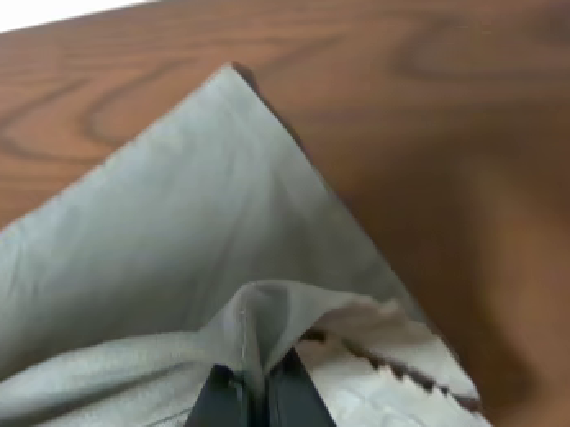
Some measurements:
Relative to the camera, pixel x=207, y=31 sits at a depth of 16 inches.
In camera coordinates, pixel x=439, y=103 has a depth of 13 inches.
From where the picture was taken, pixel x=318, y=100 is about 14 inches away.
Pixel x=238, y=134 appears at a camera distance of 14 inches.
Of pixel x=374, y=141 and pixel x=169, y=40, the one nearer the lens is pixel x=374, y=141.
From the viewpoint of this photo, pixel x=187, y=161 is 14 inches away.
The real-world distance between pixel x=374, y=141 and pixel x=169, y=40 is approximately 7 inches.
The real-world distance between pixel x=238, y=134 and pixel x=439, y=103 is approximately 5 inches.
